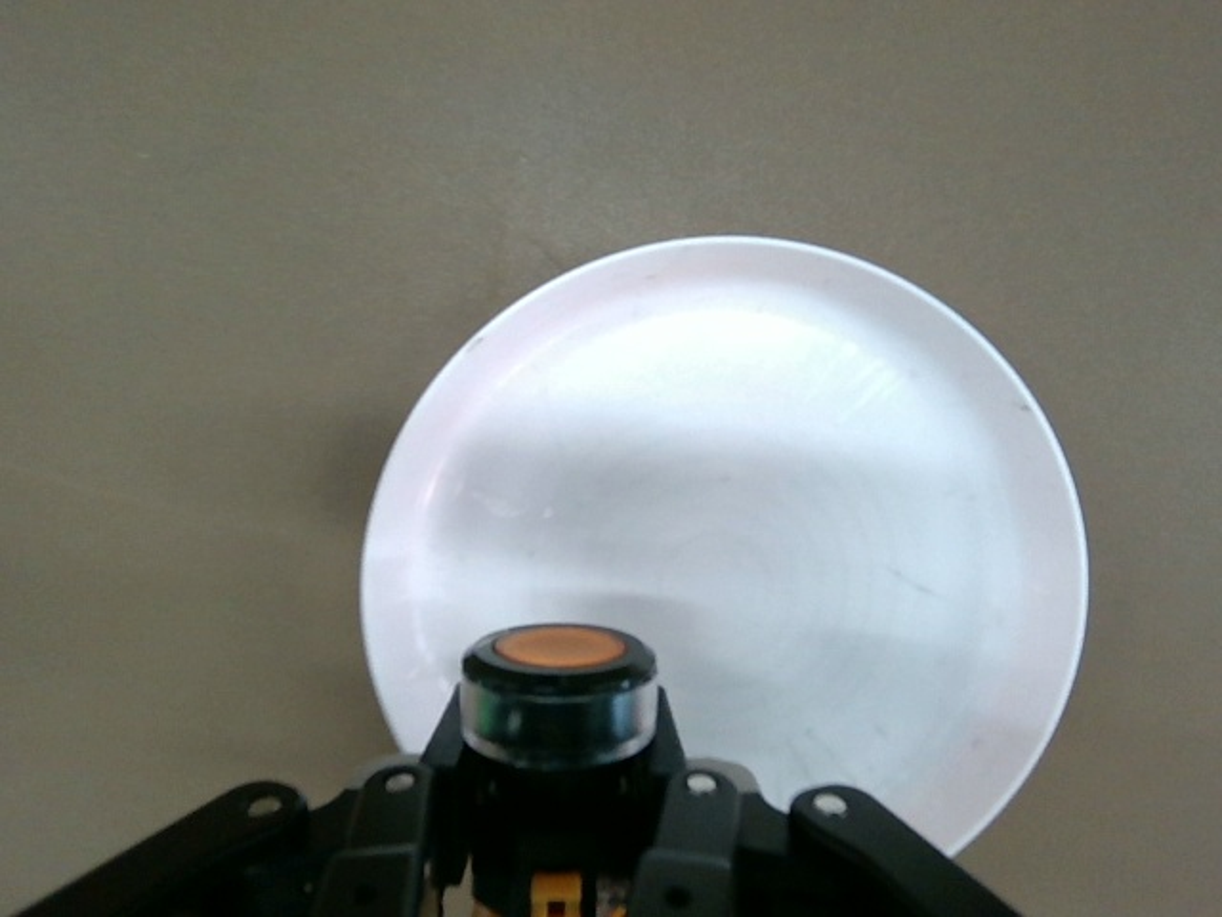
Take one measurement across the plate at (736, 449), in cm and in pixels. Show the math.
True span: about 17.7 cm
Edge pixels: (390, 456), (1084, 588)
Span in the image = sqrt((1084 - 390)^2 + (588 - 456)^2) = 706 px
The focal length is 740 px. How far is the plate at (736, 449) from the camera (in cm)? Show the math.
Depth = focal length * true span / span in the image = 740 * 17.7 / 706 = 18.6 cm
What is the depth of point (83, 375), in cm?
20.3
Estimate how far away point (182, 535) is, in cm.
20.8
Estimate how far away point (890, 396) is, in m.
0.186
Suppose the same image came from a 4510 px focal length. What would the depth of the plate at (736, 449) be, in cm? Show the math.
Depth = focal length * true span / span in the image = 4510 * 17.7 / 706 = 113.1 cm
